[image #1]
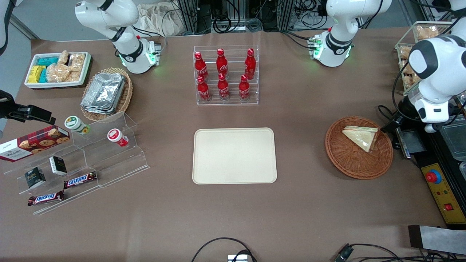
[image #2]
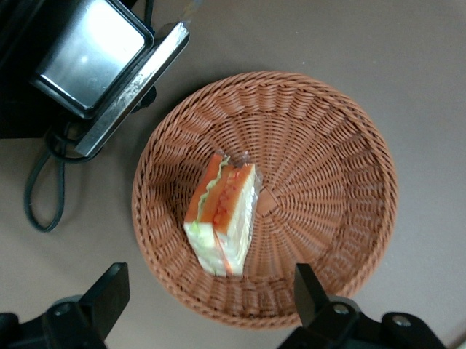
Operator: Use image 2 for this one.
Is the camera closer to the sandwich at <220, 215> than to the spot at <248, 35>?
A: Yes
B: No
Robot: A: Yes
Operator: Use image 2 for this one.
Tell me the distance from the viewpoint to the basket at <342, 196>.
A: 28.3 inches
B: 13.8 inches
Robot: B: 13.8 inches
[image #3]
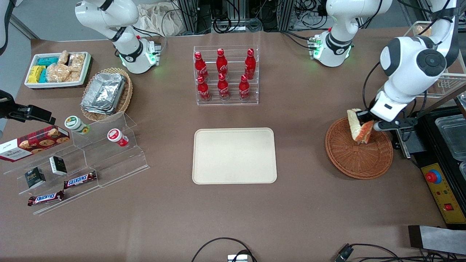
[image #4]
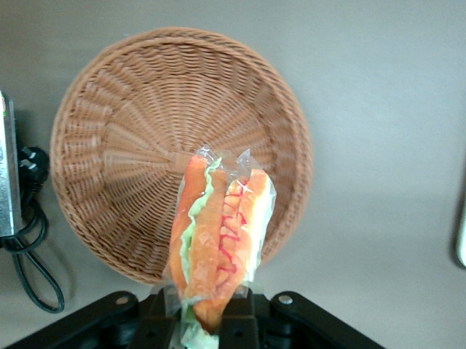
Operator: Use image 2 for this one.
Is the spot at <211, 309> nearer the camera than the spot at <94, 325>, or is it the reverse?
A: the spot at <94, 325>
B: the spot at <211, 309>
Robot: A: the spot at <94, 325>
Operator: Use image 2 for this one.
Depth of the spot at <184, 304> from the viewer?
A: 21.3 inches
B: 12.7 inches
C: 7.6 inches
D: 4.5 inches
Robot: B: 12.7 inches
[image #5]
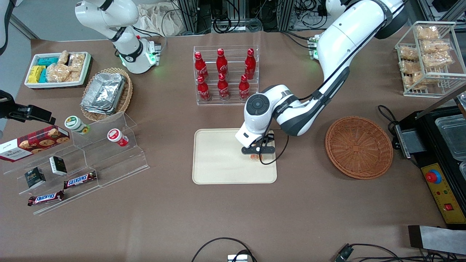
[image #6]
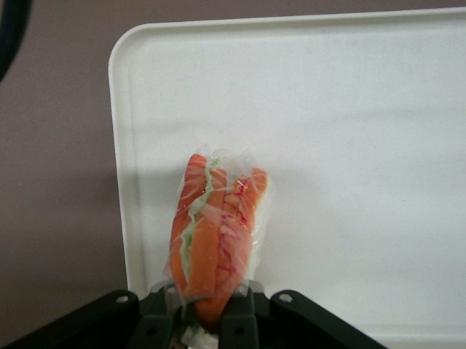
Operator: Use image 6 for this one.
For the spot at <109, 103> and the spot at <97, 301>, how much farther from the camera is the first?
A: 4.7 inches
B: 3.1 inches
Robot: A: 4.7 inches
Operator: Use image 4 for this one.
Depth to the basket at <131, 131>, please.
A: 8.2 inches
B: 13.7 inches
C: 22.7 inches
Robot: B: 13.7 inches
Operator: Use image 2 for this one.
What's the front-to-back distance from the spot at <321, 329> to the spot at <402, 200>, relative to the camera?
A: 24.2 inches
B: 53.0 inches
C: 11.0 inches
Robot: C: 11.0 inches
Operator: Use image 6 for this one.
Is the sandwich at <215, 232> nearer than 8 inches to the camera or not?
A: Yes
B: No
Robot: A: Yes
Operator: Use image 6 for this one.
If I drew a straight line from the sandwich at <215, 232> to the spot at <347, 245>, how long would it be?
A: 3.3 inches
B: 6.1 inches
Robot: B: 6.1 inches
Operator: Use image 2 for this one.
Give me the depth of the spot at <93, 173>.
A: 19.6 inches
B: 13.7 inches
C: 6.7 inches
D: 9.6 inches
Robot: B: 13.7 inches
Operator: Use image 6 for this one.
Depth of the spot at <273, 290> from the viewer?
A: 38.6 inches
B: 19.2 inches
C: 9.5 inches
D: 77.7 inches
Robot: C: 9.5 inches
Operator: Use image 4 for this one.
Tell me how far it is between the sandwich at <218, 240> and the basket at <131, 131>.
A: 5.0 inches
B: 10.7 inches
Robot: B: 10.7 inches
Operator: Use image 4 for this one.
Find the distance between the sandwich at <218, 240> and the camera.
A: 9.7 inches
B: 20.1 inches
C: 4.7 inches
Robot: C: 4.7 inches
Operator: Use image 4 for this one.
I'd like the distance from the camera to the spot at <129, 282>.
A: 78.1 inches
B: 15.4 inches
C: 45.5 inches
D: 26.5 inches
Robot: B: 15.4 inches
